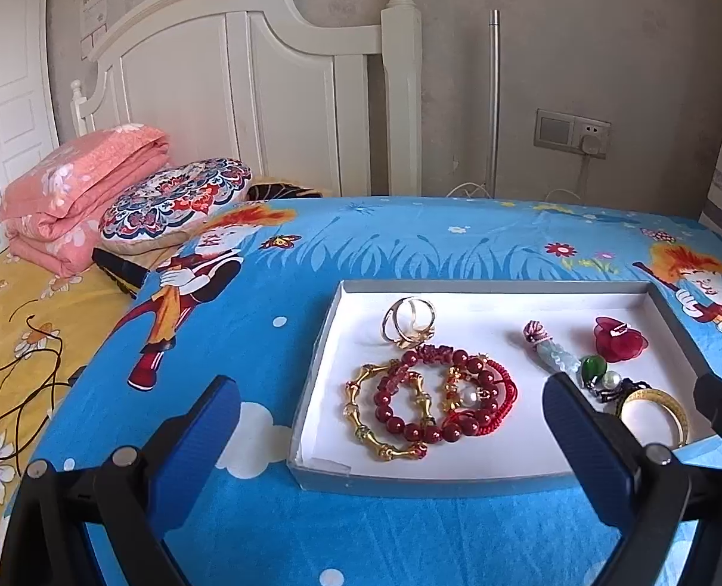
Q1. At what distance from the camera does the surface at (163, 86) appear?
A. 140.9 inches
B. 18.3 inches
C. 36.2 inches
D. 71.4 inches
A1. C.

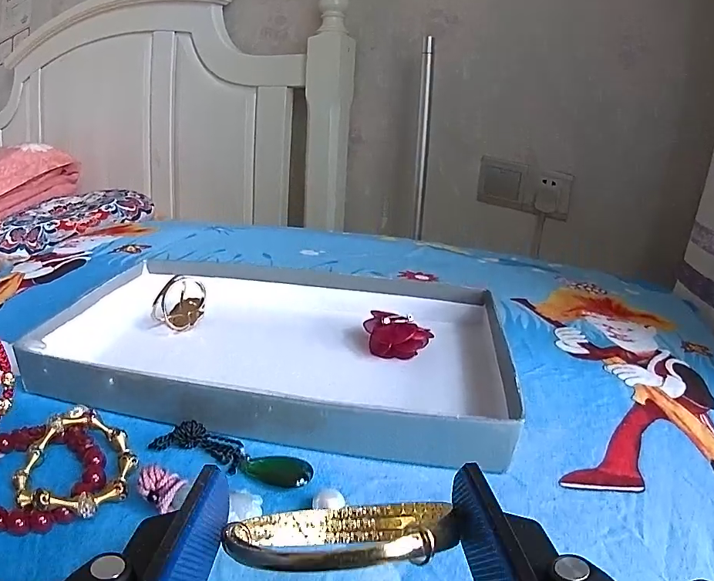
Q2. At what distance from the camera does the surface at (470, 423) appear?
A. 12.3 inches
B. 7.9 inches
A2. B.

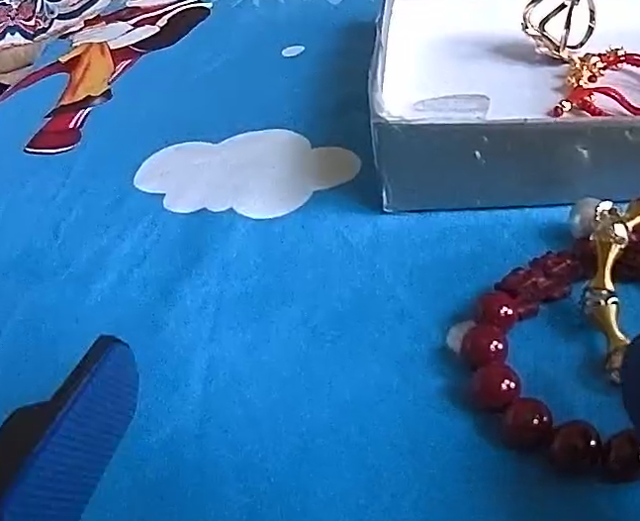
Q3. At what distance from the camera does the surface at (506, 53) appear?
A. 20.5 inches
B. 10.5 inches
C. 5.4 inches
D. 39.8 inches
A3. B.

